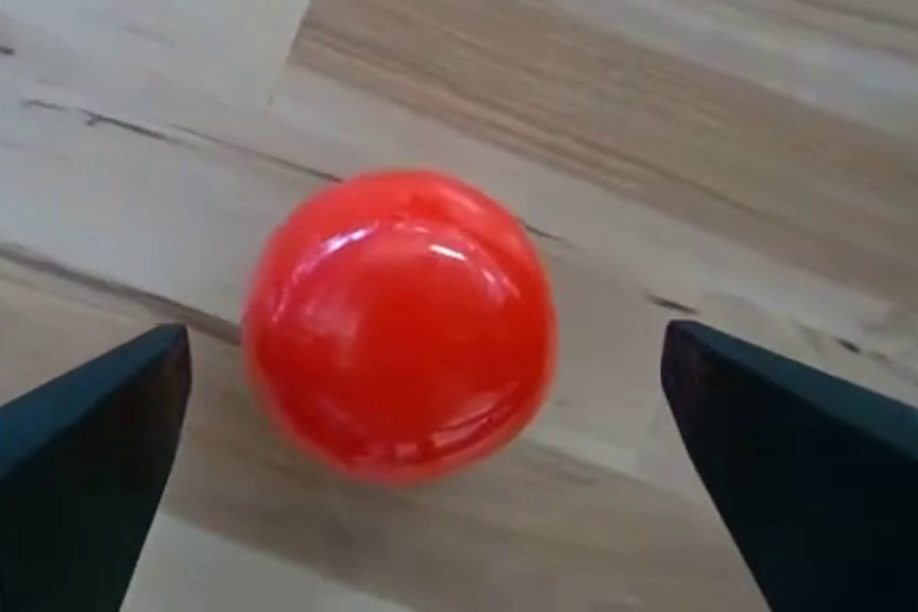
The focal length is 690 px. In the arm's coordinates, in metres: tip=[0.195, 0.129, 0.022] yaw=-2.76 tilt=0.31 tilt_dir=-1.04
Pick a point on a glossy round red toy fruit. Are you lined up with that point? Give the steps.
Glossy round red toy fruit: at (399, 321)
Spot straight below the gripper: (432, 347)
Offset right in the image ≈ -0.006 m
Offset up in the image ≈ 0.004 m
Image right, in the arm's axes = (cos(yaw), sin(yaw)) = (cos(-2.76), sin(-2.76)) = (-0.928, -0.372)
Image up, in the arm's axes = (-sin(yaw), cos(yaw)) = (0.372, -0.928)
Move = offset right · image right + offset up · image up = -0.006 · (-0.928, -0.372) + 0.004 · (0.372, -0.928) = (0.007, -0.001) m
Target = tip + move = (0.195, 0.129) + (0.007, -0.001) = (0.202, 0.128) m
Length of the move = √(0.007² + (-0.001)²) = 0.007 m
Lined up (within 0.02 m)? 0.007 < 0.02, so yes
